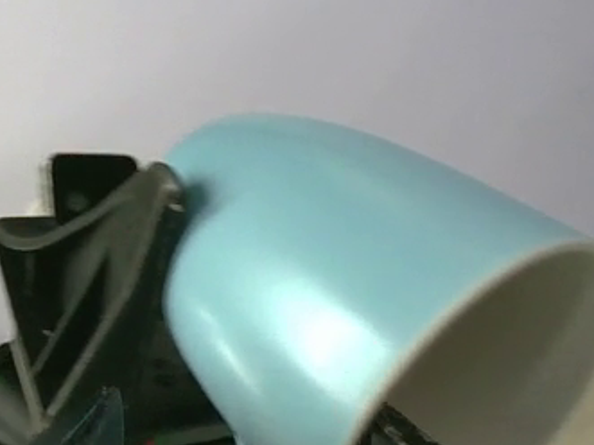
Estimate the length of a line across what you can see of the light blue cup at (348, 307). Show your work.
True size: about 7.0 cm
Edges: (217, 406), (500, 194)
Apparent size = sqrt((500 - 217)^2 + (406 - 194)^2) = 354 px
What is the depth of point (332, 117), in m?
0.736
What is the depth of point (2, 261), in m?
0.237
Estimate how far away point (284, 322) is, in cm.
12.8
